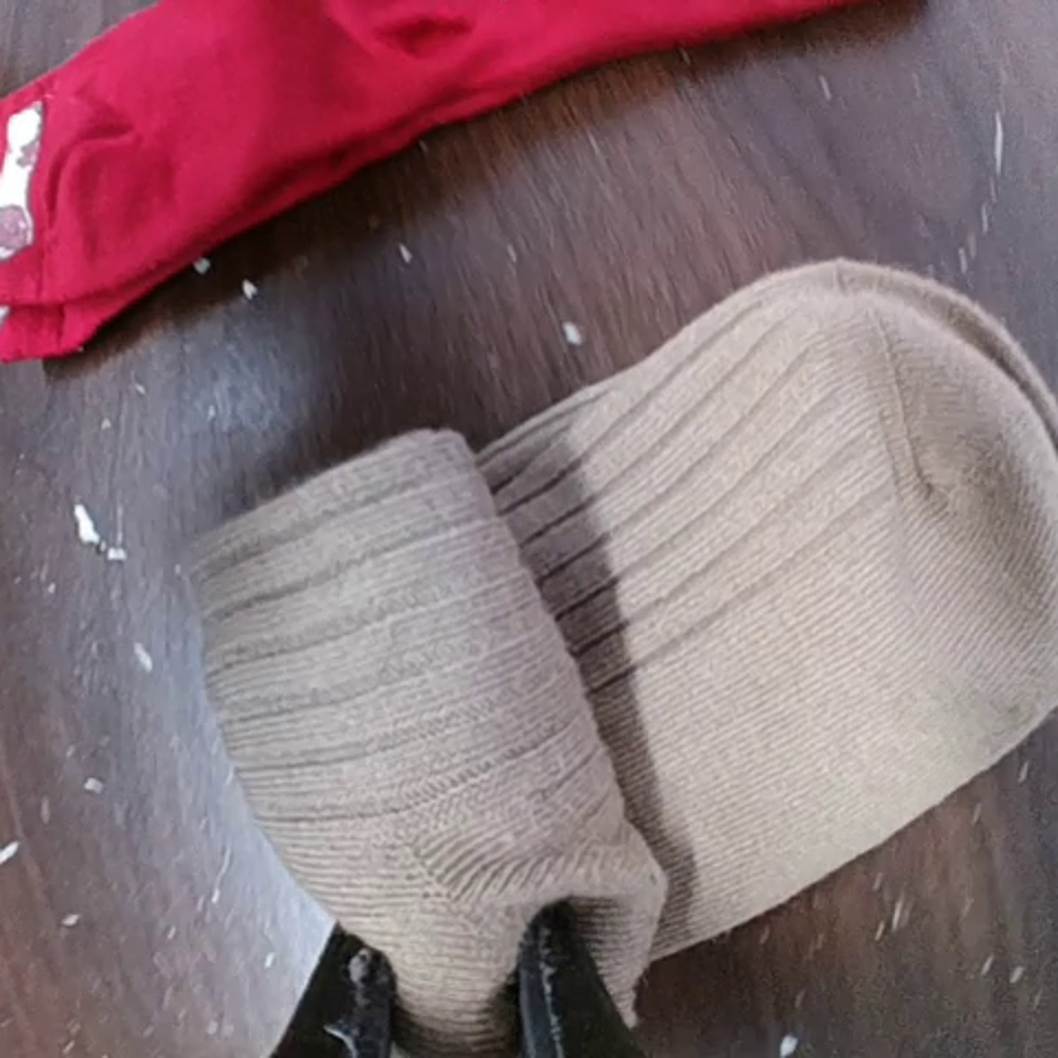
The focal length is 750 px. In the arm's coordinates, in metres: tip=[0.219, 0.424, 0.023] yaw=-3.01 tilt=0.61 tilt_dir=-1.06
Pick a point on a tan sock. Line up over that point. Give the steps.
Tan sock: at (805, 541)
Spot straight below the gripper: (458, 927)
Gap right in the picture ≈ 0.048 m
Gap up in the picture ≈ 0.051 m
Picture right, in the arm's axes = (cos(yaw), sin(yaw)) = (cos(-3.01), sin(-3.01)) = (-0.991, -0.131)
Picture up, in the arm's axes = (-sin(yaw), cos(yaw)) = (0.131, -0.991)
Move = gap right · picture right + gap up · picture up = 0.048 · (-0.991, -0.131) + 0.051 · (0.131, -0.991) = (-0.041, -0.057) m
New position = tip + move = (0.219, 0.424) + (-0.041, -0.057) = (0.178, 0.367) m
Length of the move = √((-0.041)² + (-0.057)²) = 0.070 m
Lined up before moving (within 0.02 m)? 0.070 ≥ 0.02, so no
